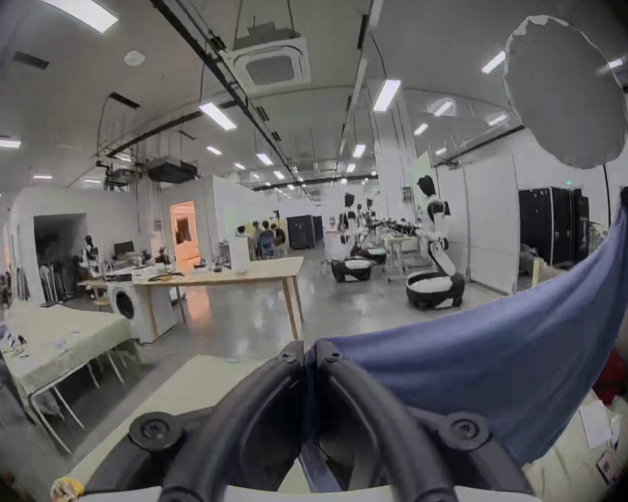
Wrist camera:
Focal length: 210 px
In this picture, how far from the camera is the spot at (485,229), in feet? about 7.8 ft
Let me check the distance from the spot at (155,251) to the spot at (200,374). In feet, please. about 23.5 ft
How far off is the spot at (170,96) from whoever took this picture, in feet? about 12.7 ft
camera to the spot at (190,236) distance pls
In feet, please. about 22.0 ft
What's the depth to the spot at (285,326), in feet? about 7.8 ft
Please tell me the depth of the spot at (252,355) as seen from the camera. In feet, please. about 5.9 ft
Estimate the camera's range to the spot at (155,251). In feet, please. about 19.8 ft
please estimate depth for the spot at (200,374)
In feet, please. about 2.8 ft
